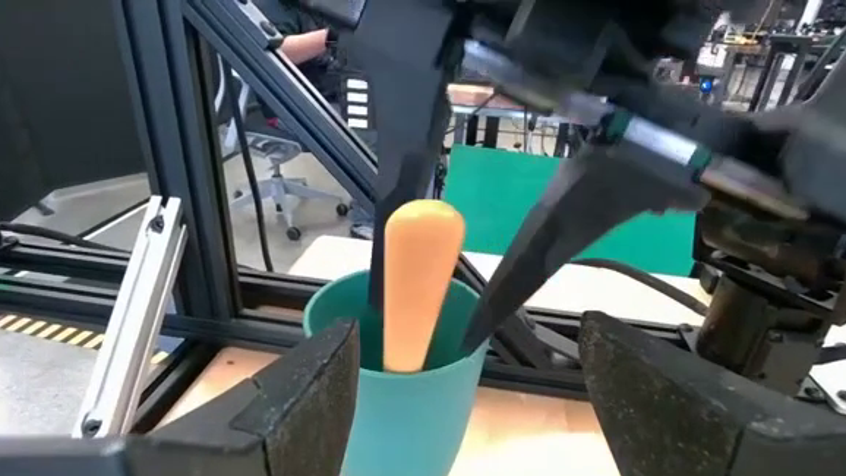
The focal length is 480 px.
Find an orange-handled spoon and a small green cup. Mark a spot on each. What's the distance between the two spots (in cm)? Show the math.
Orange-handled spoon: pixel (419, 279), depth ≈ 13.2 cm
Small green cup: pixel (395, 396), depth ≈ 17.6 cm
Offset across the image ≈ 4.6 cm
Depth offset = 17.6 - 13.2 = 4.4 cm
Total distance = sqrt(offset across the image^2 + depth offset^2) = sqrt(4.6^2 + 4.4^2) = 6.4 cm
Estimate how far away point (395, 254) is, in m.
0.13
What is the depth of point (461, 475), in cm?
25.8
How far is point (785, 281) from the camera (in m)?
0.25
